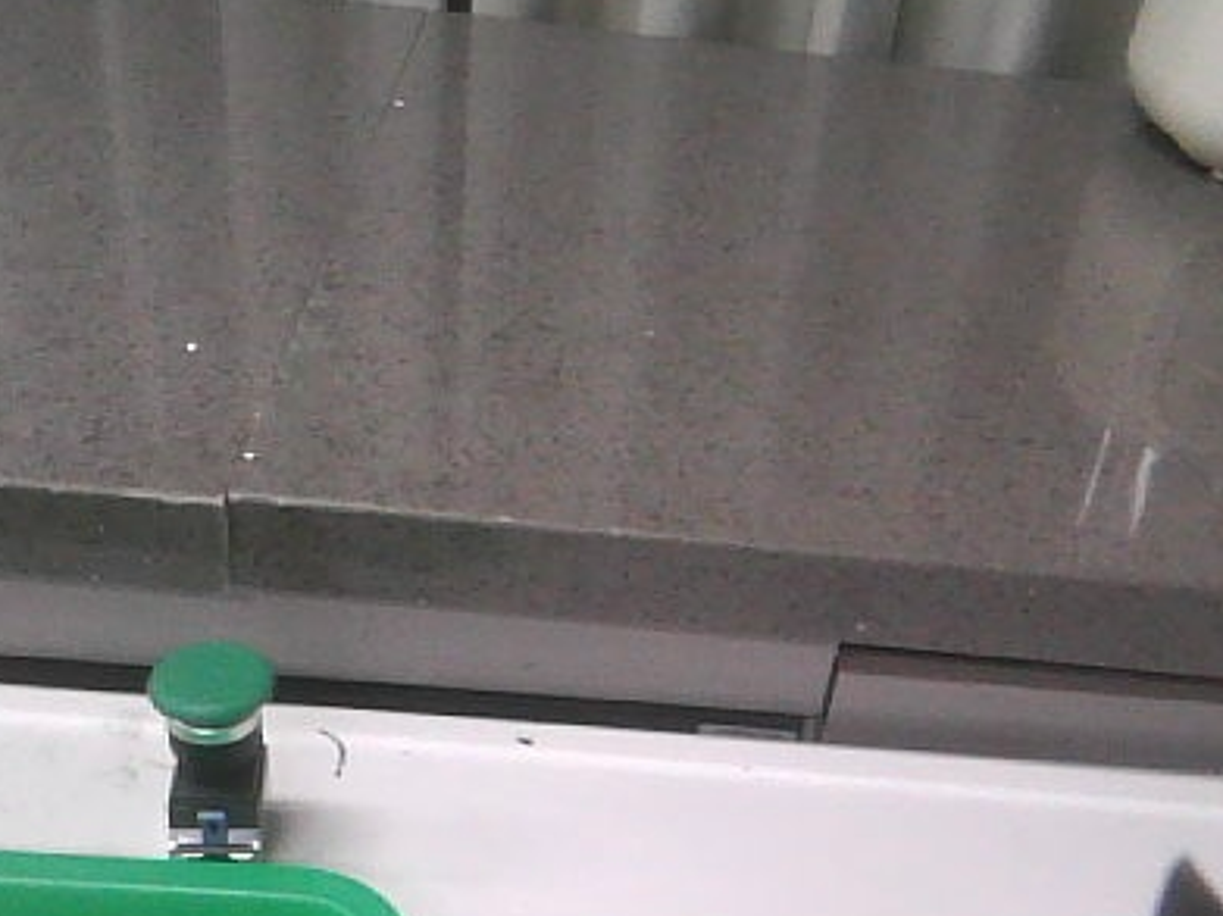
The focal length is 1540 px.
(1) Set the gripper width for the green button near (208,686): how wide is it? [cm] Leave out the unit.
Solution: 3.7
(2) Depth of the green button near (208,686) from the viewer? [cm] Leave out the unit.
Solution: 48.1
